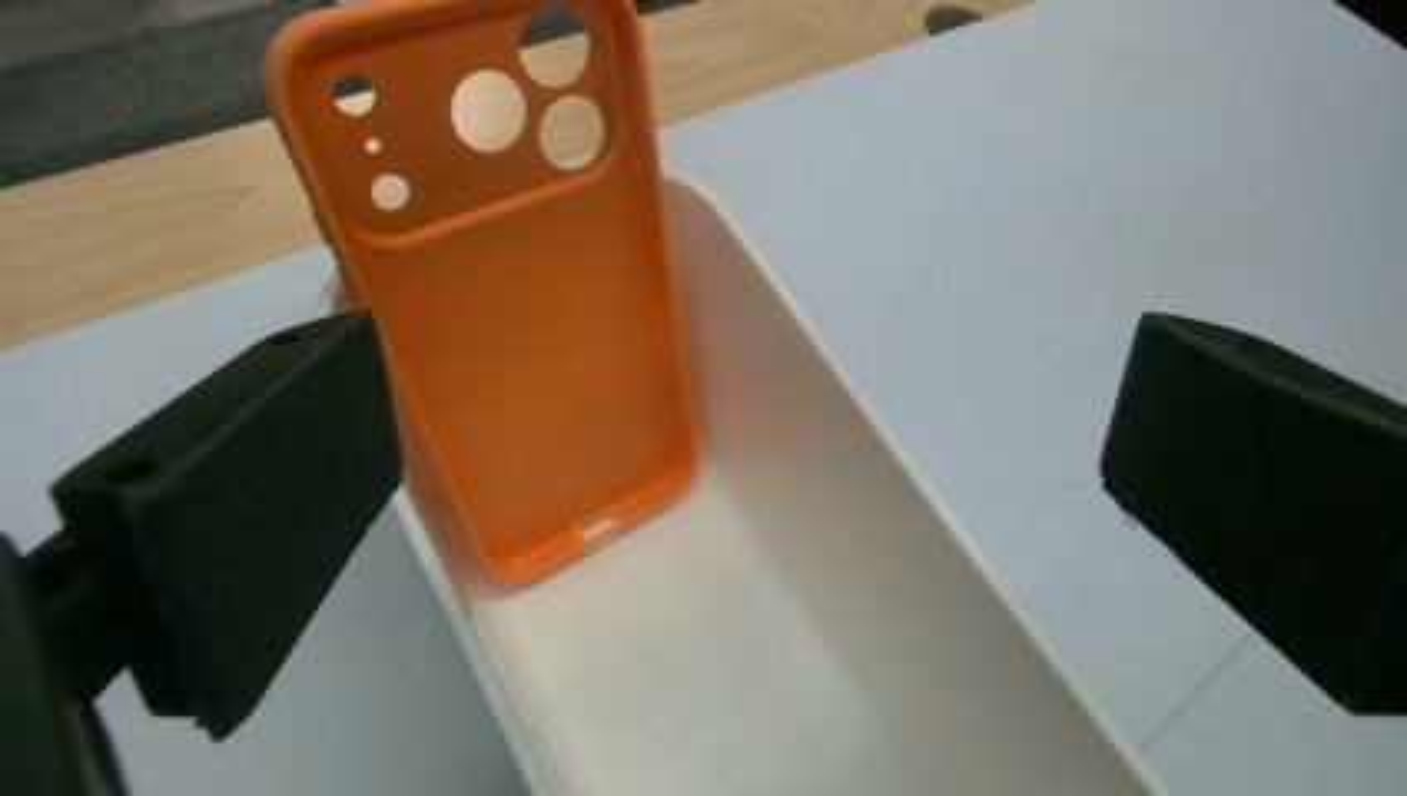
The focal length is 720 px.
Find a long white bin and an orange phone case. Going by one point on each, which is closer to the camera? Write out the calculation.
Long white bin: pixel (784, 648), depth ≈ 21.9 cm
Orange phone case: pixel (496, 240), depth ≈ 16.4 cm
Comparison: 16.4 < 21.9
Closer: orange phone case
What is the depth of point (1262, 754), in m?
0.23
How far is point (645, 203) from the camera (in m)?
0.18
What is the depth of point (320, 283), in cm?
26.0
